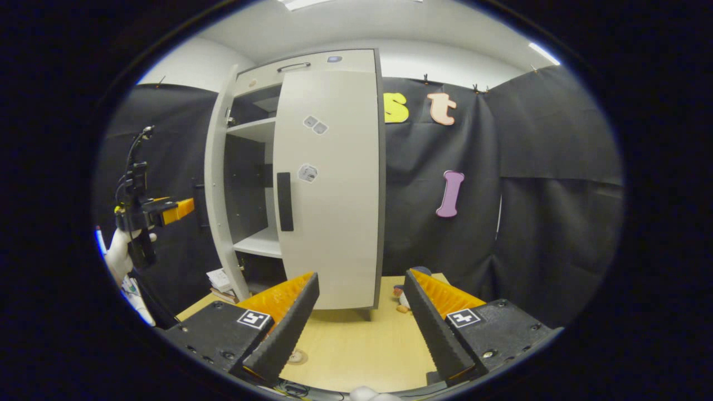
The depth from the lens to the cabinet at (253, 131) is 48 centimeters.
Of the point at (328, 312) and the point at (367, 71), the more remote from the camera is the point at (328, 312).
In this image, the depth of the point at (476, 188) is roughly 84 centimeters.
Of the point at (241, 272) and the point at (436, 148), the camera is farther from the point at (436, 148).
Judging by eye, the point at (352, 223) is 43 centimeters from the camera.
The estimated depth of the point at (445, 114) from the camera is 83 centimeters.
